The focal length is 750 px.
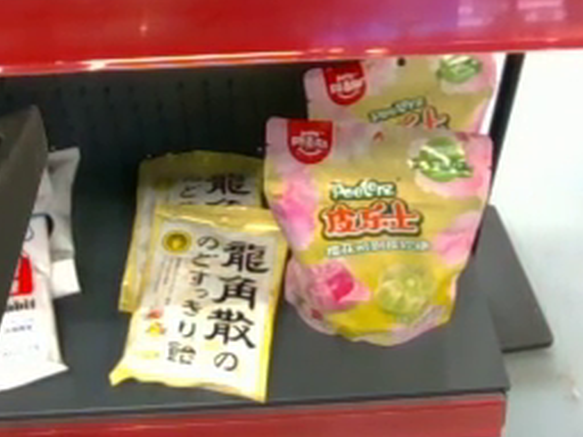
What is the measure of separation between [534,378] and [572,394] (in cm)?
6.3

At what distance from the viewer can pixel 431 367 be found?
0.678 metres

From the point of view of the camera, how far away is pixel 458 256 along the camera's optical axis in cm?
63.0

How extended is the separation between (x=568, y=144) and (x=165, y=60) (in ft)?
4.820

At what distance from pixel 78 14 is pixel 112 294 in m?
0.441

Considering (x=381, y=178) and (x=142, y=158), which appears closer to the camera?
(x=381, y=178)

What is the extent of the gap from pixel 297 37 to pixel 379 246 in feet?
1.047

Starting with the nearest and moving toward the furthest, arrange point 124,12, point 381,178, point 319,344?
point 124,12 → point 381,178 → point 319,344

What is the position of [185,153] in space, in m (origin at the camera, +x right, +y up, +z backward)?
(-0.114, 0.071, -0.804)

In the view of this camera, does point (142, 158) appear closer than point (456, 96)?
No

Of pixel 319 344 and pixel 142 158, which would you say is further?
pixel 142 158

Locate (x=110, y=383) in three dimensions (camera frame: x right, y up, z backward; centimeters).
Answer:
(-15.4, -13.9, -64.9)

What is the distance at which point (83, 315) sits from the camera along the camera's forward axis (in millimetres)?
695

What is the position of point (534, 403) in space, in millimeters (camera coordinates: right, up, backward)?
(388, -295, -1246)

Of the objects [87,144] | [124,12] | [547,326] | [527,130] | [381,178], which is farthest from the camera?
[527,130]

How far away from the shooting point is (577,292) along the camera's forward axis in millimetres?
1383

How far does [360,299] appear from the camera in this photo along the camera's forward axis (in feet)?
2.129

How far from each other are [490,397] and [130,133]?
436mm

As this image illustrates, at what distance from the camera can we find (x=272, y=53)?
0.323m

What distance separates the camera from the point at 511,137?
1636 millimetres

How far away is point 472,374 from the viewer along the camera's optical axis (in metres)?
0.678

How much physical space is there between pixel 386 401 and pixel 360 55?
15.84 inches

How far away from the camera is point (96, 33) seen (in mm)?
311
